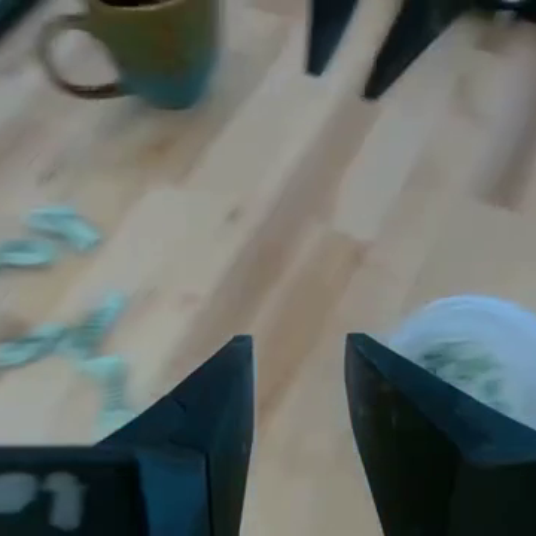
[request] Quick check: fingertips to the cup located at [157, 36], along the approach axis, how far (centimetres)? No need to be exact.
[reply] 27 cm.
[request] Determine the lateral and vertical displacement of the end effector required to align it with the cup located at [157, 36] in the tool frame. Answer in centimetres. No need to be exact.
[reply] Go 8 cm to the left and 10 cm up.
